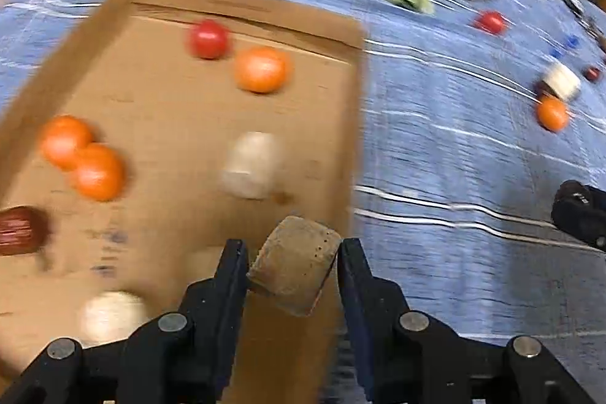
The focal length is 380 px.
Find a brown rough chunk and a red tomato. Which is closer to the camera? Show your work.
Brown rough chunk: at (294, 275), depth: about 10.7 cm
Red tomato: at (210, 39), depth: about 25.8 cm
Depths: 10.7 < 25.8
Closer: brown rough chunk
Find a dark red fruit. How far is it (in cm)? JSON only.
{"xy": [13, 230], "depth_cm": 15.5}
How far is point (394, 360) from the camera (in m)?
0.068
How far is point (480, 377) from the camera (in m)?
0.061
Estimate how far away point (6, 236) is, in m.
0.154
